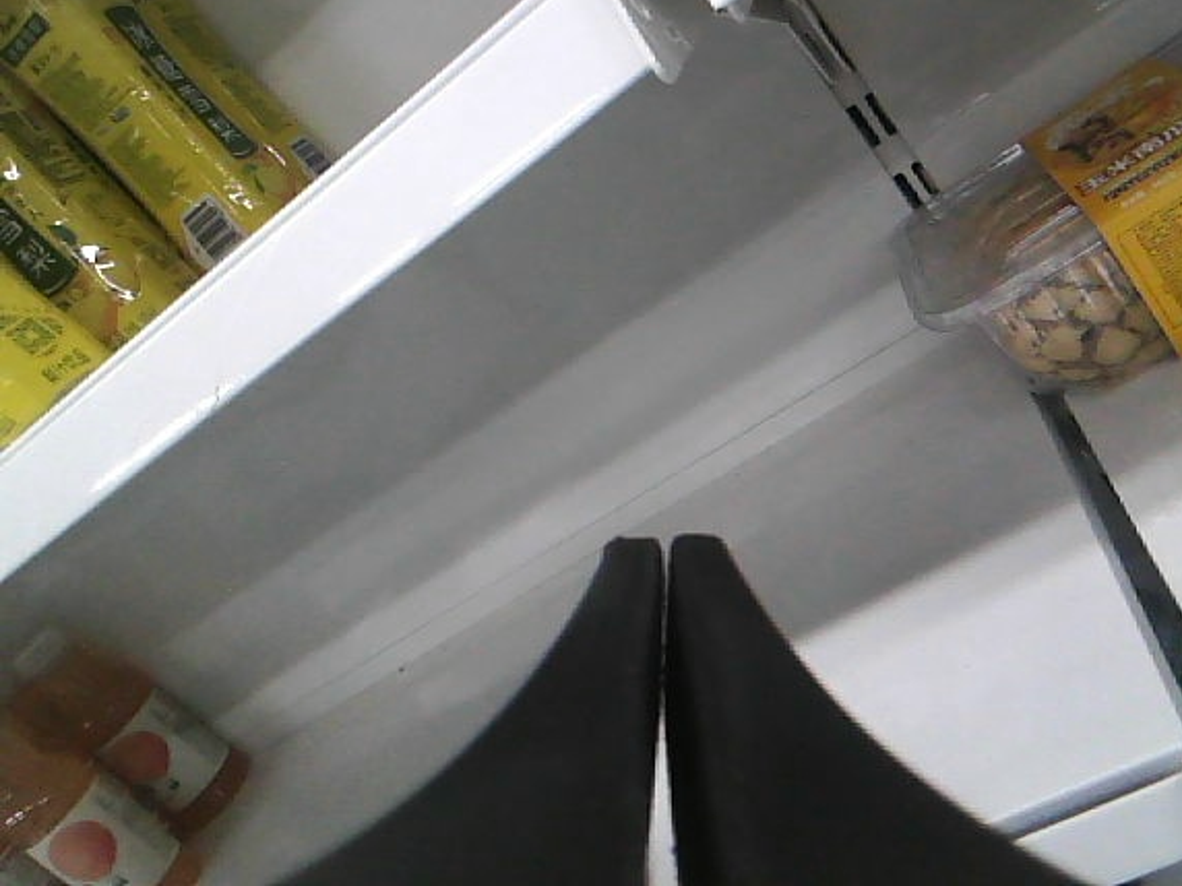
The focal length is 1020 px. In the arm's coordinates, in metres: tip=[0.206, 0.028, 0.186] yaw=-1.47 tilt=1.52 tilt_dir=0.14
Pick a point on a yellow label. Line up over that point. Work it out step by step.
Yellow label: at (1127, 226)
Where the gripper would land: below the picture
Offset right in the picture ≈ 0.126 m
Offset up in the picture ≈ 0.315 m
Picture right, in the arm's axes = (cos(yaw), sin(yaw)) = (cos(-1.47), sin(-1.47)) = (0.101, -0.995)
Picture up, in the arm's axes = (-sin(yaw), cos(yaw)) = (0.995, 0.101)
Move = offset right × picture right + offset up × picture up = 0.126 × (0.101, -0.995) + 0.315 × (0.995, 0.101) = (0.326, -0.094) m
Goal = tip + move = (0.206, 0.028) + (0.326, -0.094) = (0.532, -0.066) m
Distance to move = √(0.326² + (-0.094)²) = 0.339 m
Lined up already (within 0.02 m)? 0.339 ≥ 0.02, so no
